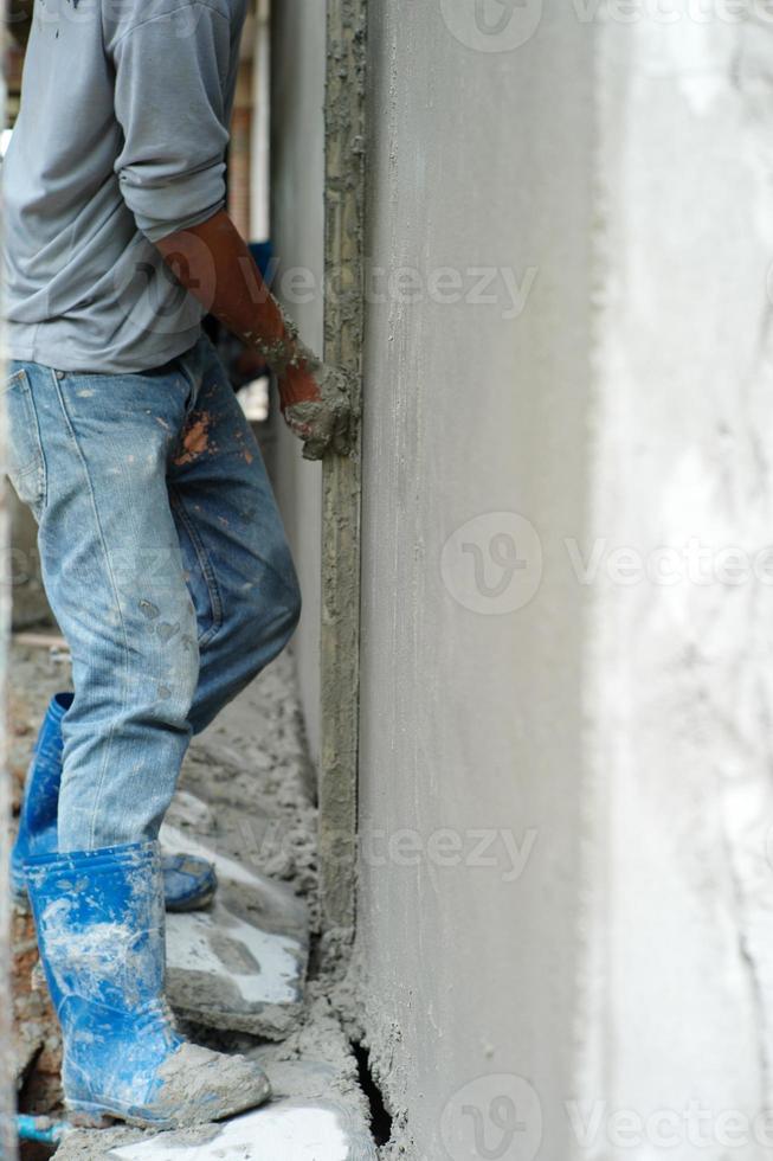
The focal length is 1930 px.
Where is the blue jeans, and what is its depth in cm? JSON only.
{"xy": [148, 572], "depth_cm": 242.7}
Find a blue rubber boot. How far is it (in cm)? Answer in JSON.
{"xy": [123, 996], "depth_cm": 238.8}
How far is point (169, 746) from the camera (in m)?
2.445
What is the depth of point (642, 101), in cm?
163.0
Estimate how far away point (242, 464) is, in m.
2.740
